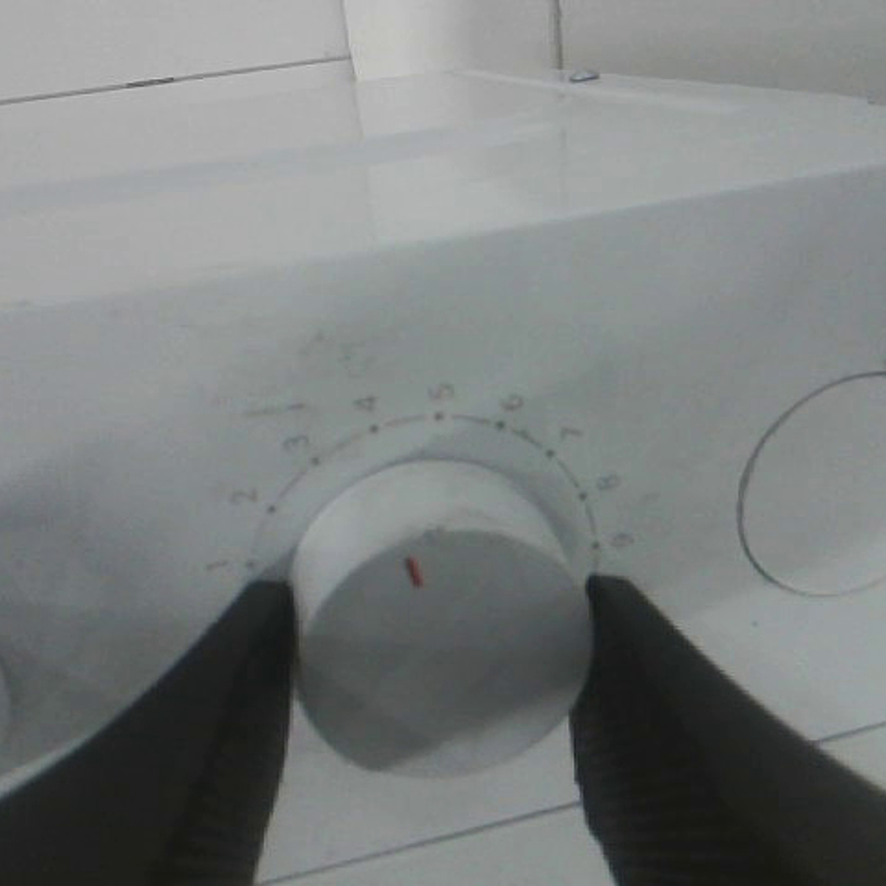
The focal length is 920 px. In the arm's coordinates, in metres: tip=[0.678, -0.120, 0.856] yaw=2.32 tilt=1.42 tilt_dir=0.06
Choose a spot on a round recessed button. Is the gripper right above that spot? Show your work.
Round recessed button: pixel (851, 484)
Spot straight below the gripper: (426, 646)
Gap right in the image ≈ -0.009 m (measured parallel to the ground, though from here the point appears right of the landing spot)
Gap up in the image ≈ -0.004 m
Image right, in the arm's axes = (cos(yaw), sin(yaw)) = (cos(2.32), sin(2.32)) = (-0.681, 0.732)
Image up, in the arm's axes = (-sin(yaw), cos(yaw)) = (-0.732, -0.681)
Move = gap right × image right + gap up × image up = -0.009 × (-0.681, 0.732) + (-0.004) × (-0.732, -0.681) = (0.009, -0.004) m
Goal = tip + move = (0.678, -0.120) + (0.009, -0.004) = (0.687, -0.124) m
Length of the move = √(0.009² + (-0.004)²) = 0.010 m
Lined up (within 0.02 m)? 0.010 < 0.02, so yes
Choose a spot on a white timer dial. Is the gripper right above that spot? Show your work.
White timer dial: pixel (436, 619)
Spot straight below the gripper: (426, 646)
Gap right in the image ≈ -0.002 m
Gap up in the image ≈ 0.015 m
Image right, in the arm's axes = (cos(yaw), sin(yaw)) = (cos(2.32), sin(2.32)) = (-0.681, 0.732)
Image up, in the arm's axes = (-sin(yaw), cos(yaw)) = (-0.732, -0.681)
Move = gap right × image right + gap up × image up = -0.002 × (-0.681, 0.732) + 0.015 × (-0.732, -0.681) = (-0.010, -0.012) m
Goal = tip + move = (0.678, -0.120) + (-0.010, -0.012) = (0.668, -0.132) m
Length of the move = √((-0.010)² + (-0.012)²) = 0.016 m
Lined up (within 0.02 m)? 0.016 < 0.02, so yes
